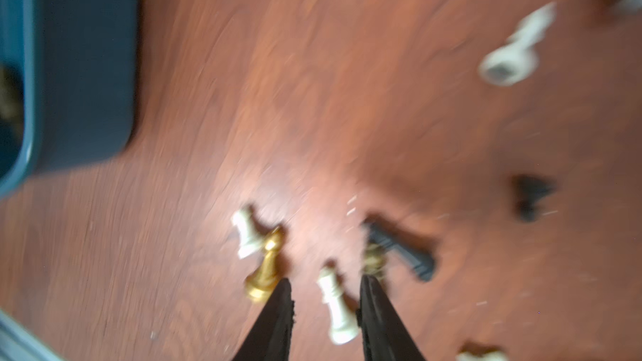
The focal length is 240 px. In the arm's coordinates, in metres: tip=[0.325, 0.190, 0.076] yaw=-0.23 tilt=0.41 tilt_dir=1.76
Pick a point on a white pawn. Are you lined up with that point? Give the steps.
White pawn: pixel (344, 329)
Where the gripper would land: (348, 228)
Error right in the image ≈ 0.000 m
Error up in the image ≈ -0.057 m
Image right, in the arm's axes = (cos(yaw), sin(yaw)) = (cos(-0.23), sin(-0.23)) = (0.974, -0.228)
Image up, in the arm's axes = (-sin(yaw), cos(yaw)) = (0.228, 0.974)
Move = error right × image right + error up × image up = 0.000 × (0.974, -0.228) + (-0.057) × (0.228, 0.974) = (-0.013, -0.056) m
New position = tip + move = (0.325, 0.190) + (-0.013, -0.056) = (0.312, 0.134) m
Distance to move = √((-0.013)² + (-0.056)²) = 0.057 m
Lined up (within 0.02 m)? 0.057 ≥ 0.02, so no
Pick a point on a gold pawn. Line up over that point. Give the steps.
Gold pawn: pixel (261, 282)
Where the gripper would land: (348, 228)
Error right in the image ≈ -0.057 m
Error up in the image ≈ -0.033 m
Image right, in the arm's axes = (cos(yaw), sin(yaw)) = (cos(-0.23), sin(-0.23)) = (0.974, -0.228)
Image up, in the arm's axes = (-sin(yaw), cos(yaw)) = (0.228, 0.974)
Move = error right × image right + error up × image up = -0.057 × (0.974, -0.228) + (-0.033) × (0.228, 0.974) = (-0.063, -0.019) m
New position = tip + move = (0.325, 0.190) + (-0.063, -0.019) = (0.262, 0.171) m
Distance to move = √((-0.063)² + (-0.019)²) = 0.066 m
Lined up before moving (within 0.02 m)? 0.066 ≥ 0.02, so no
